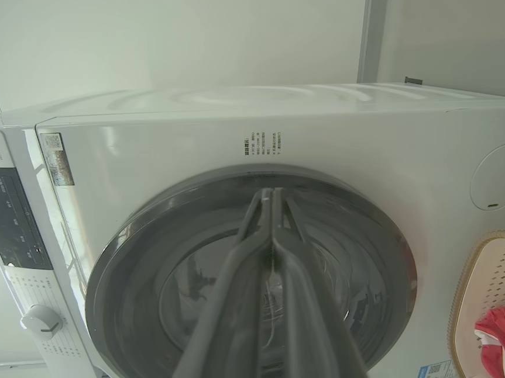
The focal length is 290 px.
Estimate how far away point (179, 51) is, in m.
0.840
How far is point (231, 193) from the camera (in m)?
0.370
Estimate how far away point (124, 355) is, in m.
0.438
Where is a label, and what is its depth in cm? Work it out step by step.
Position in the image: (262, 143)
Edge pixels: (243, 143), (281, 143)
Size in the image = 281 - 243 = 38 px
True size ~ 4.9 cm
Distance = focal length * true size / size in the image = 290 * 4.9 / 38 = 37.4 cm
